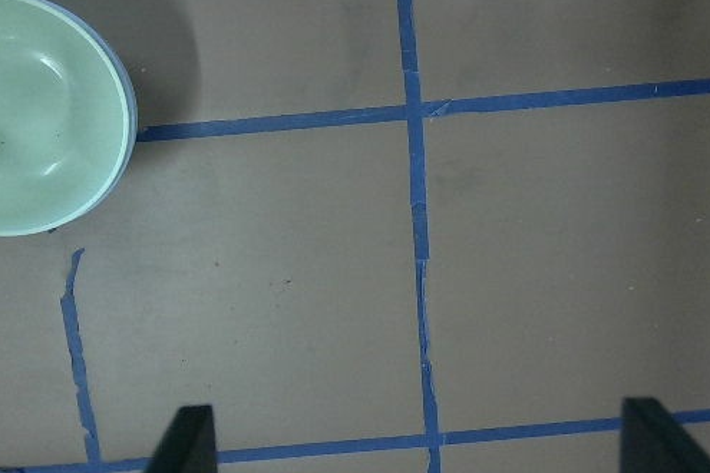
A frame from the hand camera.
how far till the fingertips are even with the green bowl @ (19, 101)
Measure in cm. Roughly is fine. Digits only. 26
Does the end effector need a leftward or rightward shift to align with the green bowl? left
camera image wise should i go up or down to be aiming at the green bowl up
